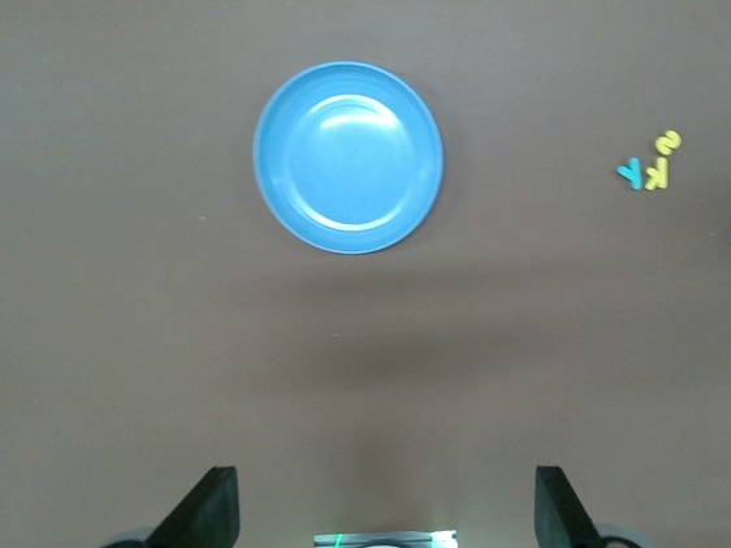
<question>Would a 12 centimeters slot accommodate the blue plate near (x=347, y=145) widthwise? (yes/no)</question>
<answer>No</answer>
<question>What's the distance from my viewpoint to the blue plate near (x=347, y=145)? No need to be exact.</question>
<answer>54 centimeters</answer>
